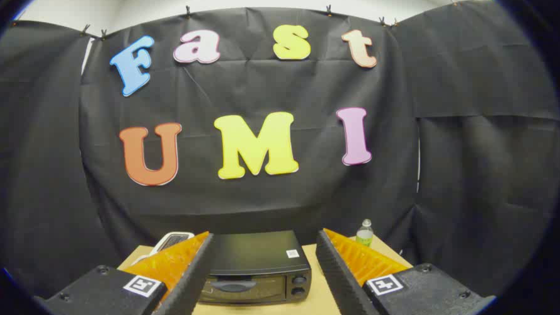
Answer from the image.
1. Can you tell how much farther the camera is from the surface at (224, 127) than from the closed black toaster oven seen at (256, 269), in inches? Answer in a sentence.
The range offset of the surface at (224, 127) beyond the closed black toaster oven seen at (256, 269) is 16.9 inches.
2. What's the spatial distance between the closed black toaster oven seen at (256, 269) and the surface at (286, 120), in inches? Answer in a sentence.
The surface at (286, 120) lies at a distance from the closed black toaster oven seen at (256, 269) of about 27.0 inches.
3. Using depth, how far is the surface at (224, 127) from the surface at (421, 167), in inches? Answer in a sentence.
Between the surface at (224, 127) and the surface at (421, 167), the distance is 41.0 inches.
4. Distance from camera: which is greater, the surface at (237, 210) or the surface at (393, 106)? Answer in a sentence.
Comparing how far the surface at (237, 210) and the surface at (393, 106) are from the camera, the farther is the surface at (393, 106).
5. how about the surface at (234, 115), is it farther than 20 inches from the camera
yes
6. How far does the surface at (421, 167) lie from the point of view of this shot, in inches? Answer in a sentence.
The surface at (421, 167) has a depth from the camera of 37.2 inches.
7. Looking at this photo, what's the depth of the surface at (286, 120), in inches? Answer in a sentence.
From the lens, the surface at (286, 120) is about 35.1 inches away.
8. Tell me how far into the scene the surface at (210, 219) sits, measured from the camera. (in inches) Answer in a sentence.
Measured from the camera, the surface at (210, 219) is 31.0 inches away.
